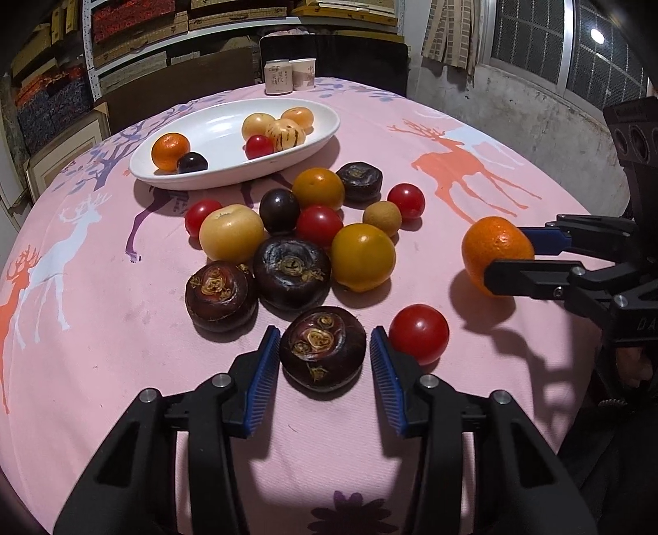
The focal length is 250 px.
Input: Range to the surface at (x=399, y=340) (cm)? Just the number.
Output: 10.6
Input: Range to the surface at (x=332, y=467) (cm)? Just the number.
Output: 8.4
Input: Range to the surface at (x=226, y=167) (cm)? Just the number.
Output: 17.3
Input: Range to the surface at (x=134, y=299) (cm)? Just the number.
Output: 13.7
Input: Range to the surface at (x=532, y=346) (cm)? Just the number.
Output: 11.5
